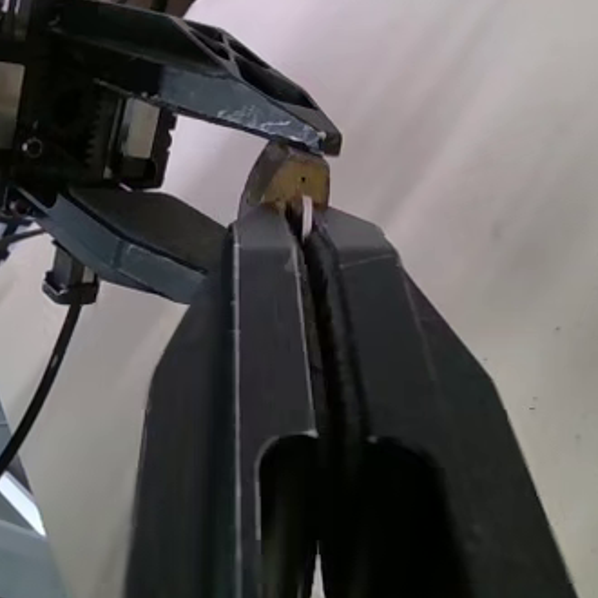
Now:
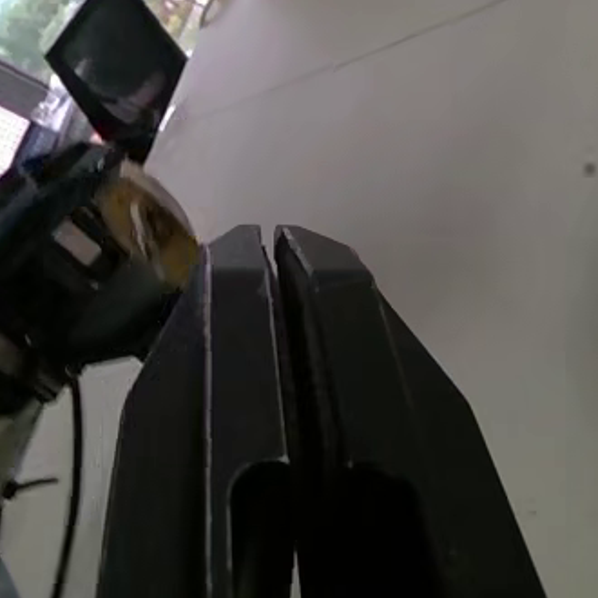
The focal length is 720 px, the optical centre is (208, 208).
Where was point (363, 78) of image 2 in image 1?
out of view
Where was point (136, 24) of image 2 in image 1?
out of view
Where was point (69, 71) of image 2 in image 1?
out of view
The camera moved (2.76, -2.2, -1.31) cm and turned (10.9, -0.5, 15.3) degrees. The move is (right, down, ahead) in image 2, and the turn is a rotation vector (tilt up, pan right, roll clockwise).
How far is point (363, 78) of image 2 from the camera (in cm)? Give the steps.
In image 1: out of view, so can't triangulate
Depth ≈ 40.8 cm
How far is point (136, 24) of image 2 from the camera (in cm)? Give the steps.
In image 1: out of view, so can't triangulate
Depth ≈ 107.8 cm
